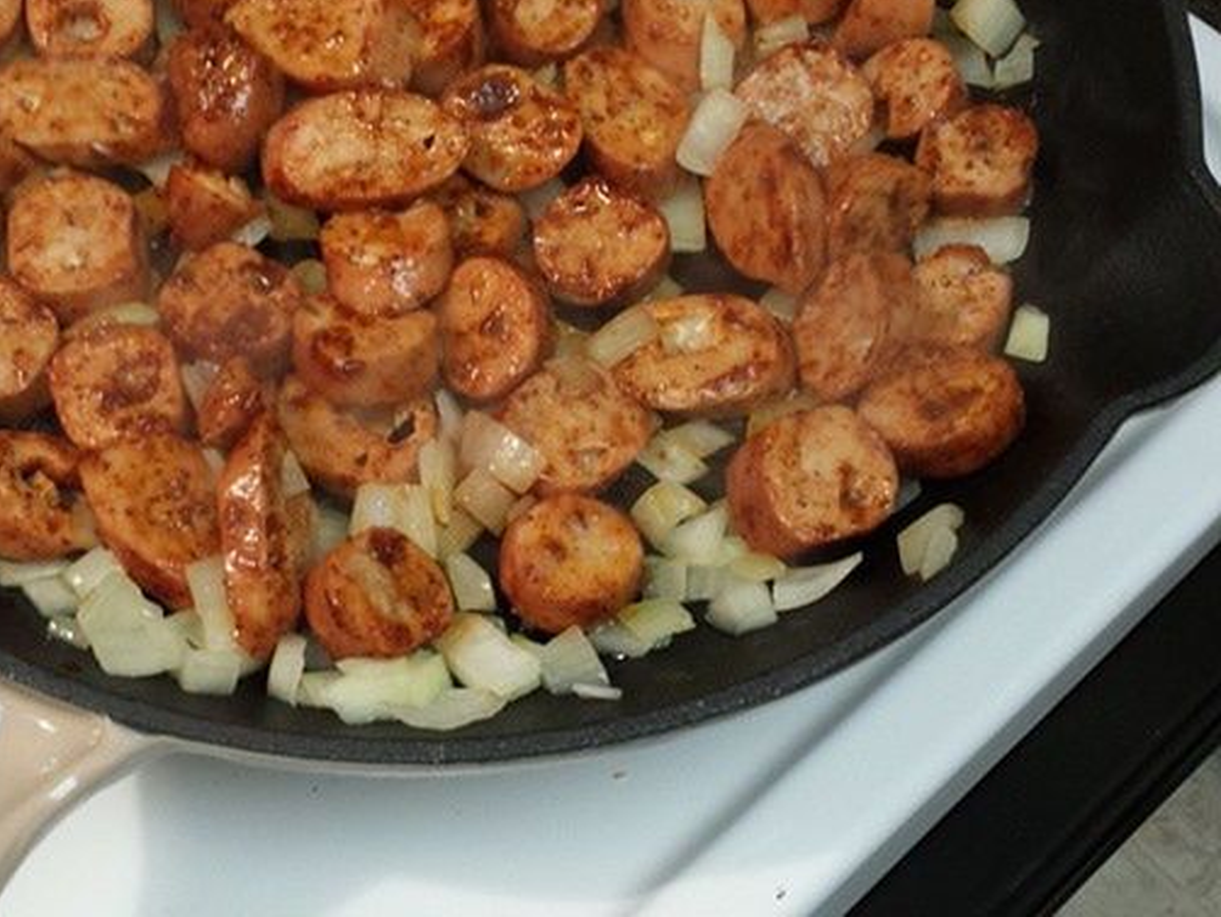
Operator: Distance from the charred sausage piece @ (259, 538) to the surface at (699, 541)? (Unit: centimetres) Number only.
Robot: 8.6
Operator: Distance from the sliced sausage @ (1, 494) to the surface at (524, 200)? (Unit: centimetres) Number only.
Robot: 12.7
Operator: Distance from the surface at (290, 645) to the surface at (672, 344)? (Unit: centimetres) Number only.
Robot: 9.7
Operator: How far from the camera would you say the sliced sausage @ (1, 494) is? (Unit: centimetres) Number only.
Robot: 56.5
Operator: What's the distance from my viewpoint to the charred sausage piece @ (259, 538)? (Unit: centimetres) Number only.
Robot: 54.8
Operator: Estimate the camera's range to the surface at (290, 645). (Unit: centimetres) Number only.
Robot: 55.4
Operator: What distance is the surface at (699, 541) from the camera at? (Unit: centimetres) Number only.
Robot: 57.8
